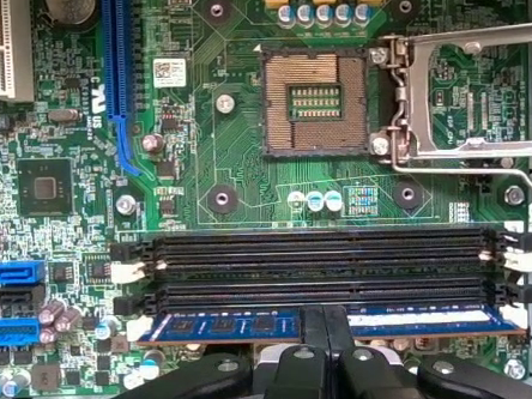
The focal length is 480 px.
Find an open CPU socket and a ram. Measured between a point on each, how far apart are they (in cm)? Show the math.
Open CPU socket: at (315, 100), depth ~ 19.0 cm
Ram: at (279, 325), depth ~ 17.7 cm
Gap in the image plane ~ 8.7 cm
Depth gap = 19.0 - 17.7 = 1.3 cm
Distance = sqrt(gap in the image plane**2 + depth gap**2) = sqrt(8.7**2 + 1.3**2) = 8.8 cm
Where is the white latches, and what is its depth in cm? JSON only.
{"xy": [519, 260], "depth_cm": 17.7}
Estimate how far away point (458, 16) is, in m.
0.189
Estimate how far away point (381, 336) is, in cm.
16.8
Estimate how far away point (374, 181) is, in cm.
19.2
